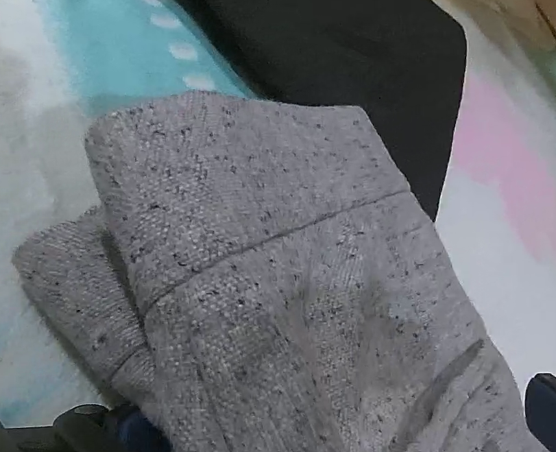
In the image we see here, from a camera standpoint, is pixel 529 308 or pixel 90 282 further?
pixel 529 308

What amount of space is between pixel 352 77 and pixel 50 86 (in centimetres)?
17.2

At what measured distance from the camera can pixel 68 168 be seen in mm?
164

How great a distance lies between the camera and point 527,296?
0.36m

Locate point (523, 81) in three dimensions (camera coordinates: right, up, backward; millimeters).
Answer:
(361, 226, -681)

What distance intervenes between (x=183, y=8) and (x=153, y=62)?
4.9 cm

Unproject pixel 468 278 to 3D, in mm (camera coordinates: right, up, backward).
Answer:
(122, -33, -309)

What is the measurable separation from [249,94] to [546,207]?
1.287 ft

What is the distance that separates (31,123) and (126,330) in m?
0.09

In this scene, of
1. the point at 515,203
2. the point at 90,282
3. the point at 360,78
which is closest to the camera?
the point at 90,282

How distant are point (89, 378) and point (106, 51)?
0.13 meters

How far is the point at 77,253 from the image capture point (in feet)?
0.43

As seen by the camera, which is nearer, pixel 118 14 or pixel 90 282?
pixel 90 282

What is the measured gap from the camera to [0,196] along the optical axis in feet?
0.47

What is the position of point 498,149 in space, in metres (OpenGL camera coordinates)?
(0.213, 0.078, -0.460)

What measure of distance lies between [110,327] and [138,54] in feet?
0.43

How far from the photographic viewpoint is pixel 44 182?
15.5cm

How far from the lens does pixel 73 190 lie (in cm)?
16.1

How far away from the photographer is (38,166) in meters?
0.16

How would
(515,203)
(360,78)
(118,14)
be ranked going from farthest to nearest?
(515,203) > (360,78) > (118,14)

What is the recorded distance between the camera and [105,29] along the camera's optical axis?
0.663ft

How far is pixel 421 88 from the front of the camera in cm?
33.7

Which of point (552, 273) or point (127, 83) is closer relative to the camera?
point (127, 83)
